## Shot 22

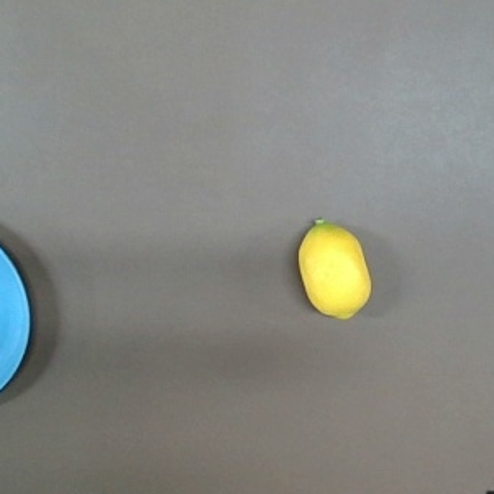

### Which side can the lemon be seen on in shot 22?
right

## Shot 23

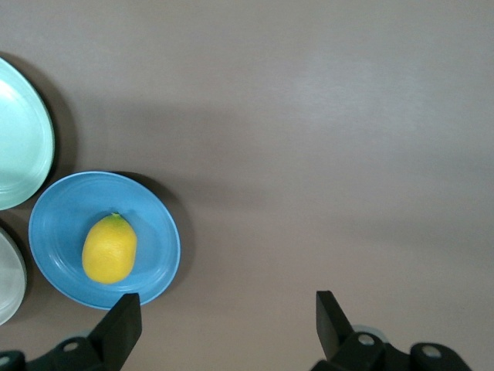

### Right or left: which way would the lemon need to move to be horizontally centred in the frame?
right

